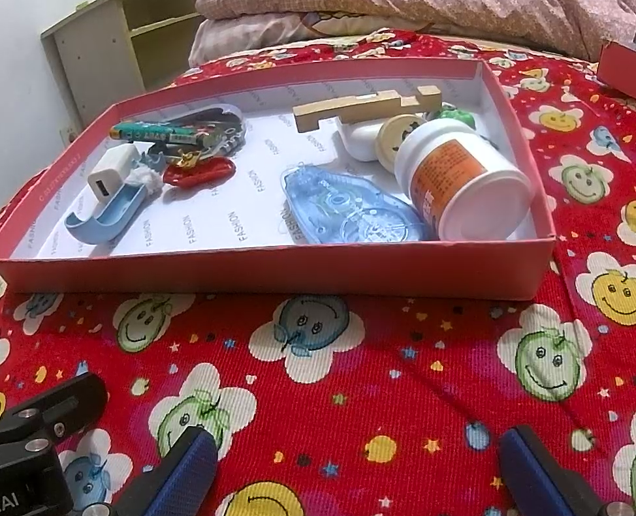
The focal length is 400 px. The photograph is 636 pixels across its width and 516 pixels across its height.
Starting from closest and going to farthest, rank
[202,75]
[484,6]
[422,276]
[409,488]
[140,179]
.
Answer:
1. [409,488]
2. [422,276]
3. [140,179]
4. [202,75]
5. [484,6]

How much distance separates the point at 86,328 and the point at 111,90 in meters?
1.382

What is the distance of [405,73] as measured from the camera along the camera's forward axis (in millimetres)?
240

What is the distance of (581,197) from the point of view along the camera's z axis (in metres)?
0.168

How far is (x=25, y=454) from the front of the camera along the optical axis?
0.239 ft

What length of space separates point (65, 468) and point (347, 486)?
0.362ft

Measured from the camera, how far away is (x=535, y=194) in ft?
0.434

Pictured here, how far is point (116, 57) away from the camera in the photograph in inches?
44.17

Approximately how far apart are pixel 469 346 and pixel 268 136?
180mm

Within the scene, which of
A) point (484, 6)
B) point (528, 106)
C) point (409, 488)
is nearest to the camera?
point (409, 488)

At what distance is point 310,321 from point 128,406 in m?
0.077

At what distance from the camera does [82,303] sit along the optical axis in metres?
0.176

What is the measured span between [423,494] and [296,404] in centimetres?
4.9

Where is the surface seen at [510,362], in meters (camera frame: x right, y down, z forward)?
(0.064, 0.033, 0.118)

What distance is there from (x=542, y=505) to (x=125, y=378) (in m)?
0.148

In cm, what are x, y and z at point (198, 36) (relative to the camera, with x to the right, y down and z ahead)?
(-27.8, -51.3, 79.1)

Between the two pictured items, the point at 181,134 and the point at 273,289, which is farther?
the point at 181,134

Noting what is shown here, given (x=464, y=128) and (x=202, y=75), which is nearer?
(x=464, y=128)

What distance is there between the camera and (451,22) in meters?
0.593

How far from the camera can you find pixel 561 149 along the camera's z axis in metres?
0.197

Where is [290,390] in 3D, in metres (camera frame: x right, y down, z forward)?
(-0.010, 0.043, 0.126)

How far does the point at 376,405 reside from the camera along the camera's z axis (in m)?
0.118

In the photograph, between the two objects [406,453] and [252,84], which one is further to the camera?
[252,84]
